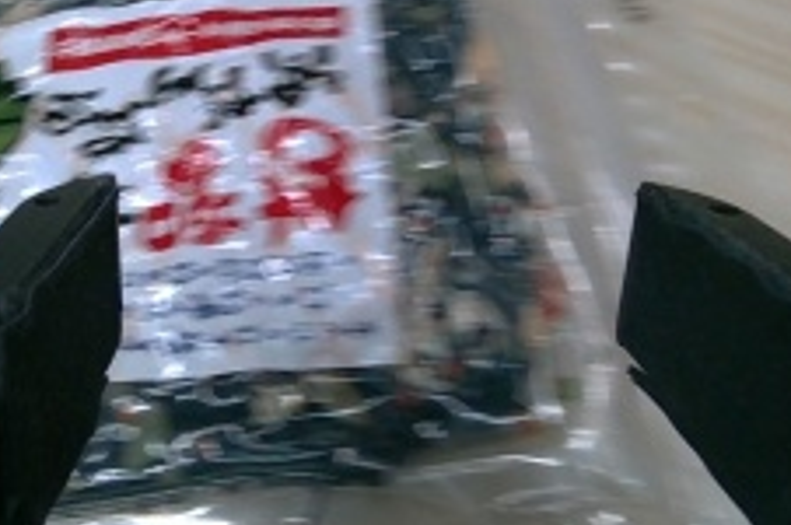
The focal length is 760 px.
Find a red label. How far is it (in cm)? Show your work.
Pixel: (159, 36)
Edges: (48, 51), (339, 13)
Size in pixels = √((339 − 48)² + (51 − 13)²) = 293 px
Actual size ≈ 7.6 cm
Distance = focal length × actual size / size in pixels = 760 × 7.6 / 293 = 19.7 cm
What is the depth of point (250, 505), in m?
0.149
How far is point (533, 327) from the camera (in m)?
0.149
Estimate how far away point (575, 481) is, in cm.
14.3
